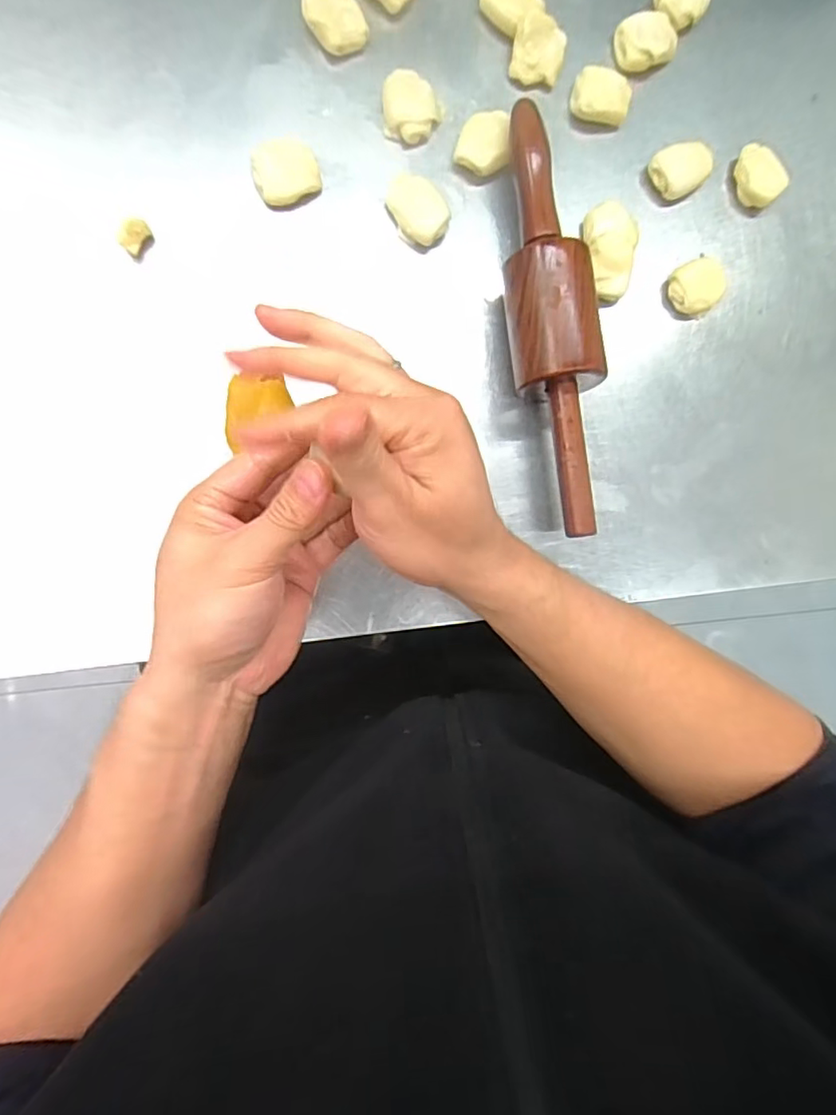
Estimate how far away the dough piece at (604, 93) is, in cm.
42.2
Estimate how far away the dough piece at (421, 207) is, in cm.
40.6
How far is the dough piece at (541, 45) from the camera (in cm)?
41.3
